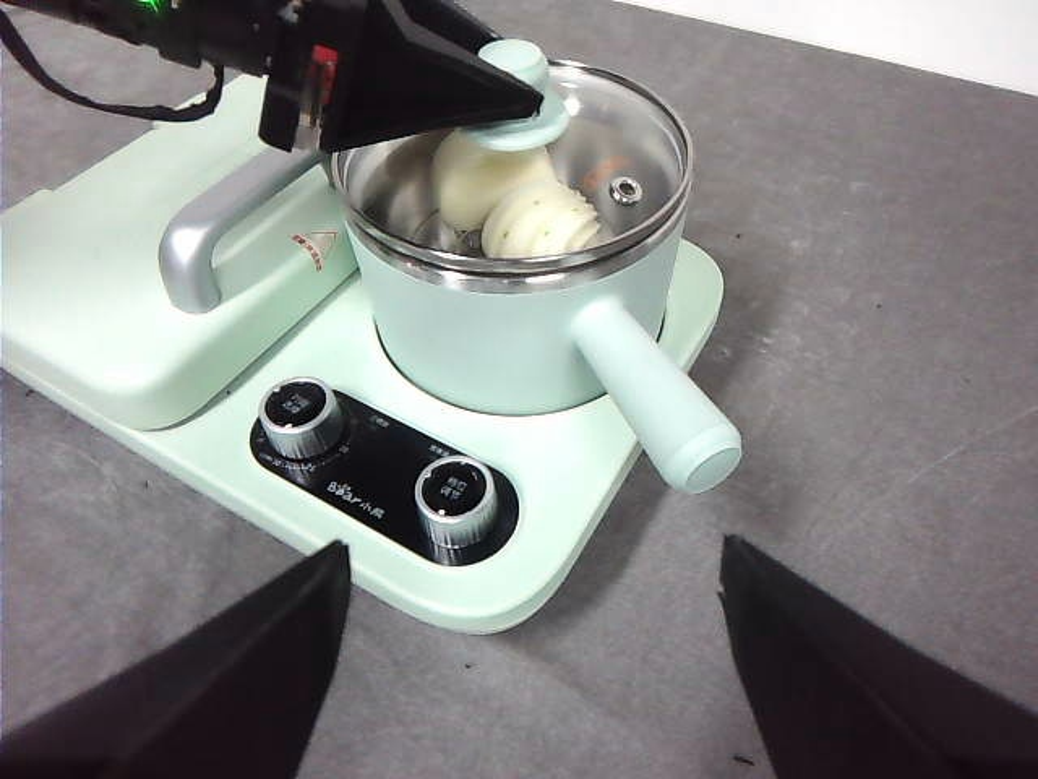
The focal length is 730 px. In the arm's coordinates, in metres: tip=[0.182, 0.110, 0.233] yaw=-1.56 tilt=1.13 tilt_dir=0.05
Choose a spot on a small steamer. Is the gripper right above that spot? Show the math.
Small steamer: pixel (487, 331)
Going straight down, the gripper lands: below the picture
Gap right in the picture ~ -0.025 m
Gap up in the picture ~ 0.157 m
Picture right, in the arm's axes = (cos(yaw), sin(yaw)) = (cos(-1.56), sin(-1.56)) = (0.011, -1.000)
Picture up, in the arm's axes = (-sin(yaw), cos(yaw)) = (1.000, 0.011)
Move = gap right * picture right + gap up * picture up = -0.025 * (0.011, -1.000) + 0.157 * (1.000, 0.011) = (0.157, 0.027) m
Goal = tip + move = (0.182, 0.110) + (0.157, 0.027) = (0.339, 0.137) m
Length of the move = sqrt(0.157**2 + 0.027**2) = 0.159 m
Lined up (within 0.02 m)? 0.159 >= 0.02, so no
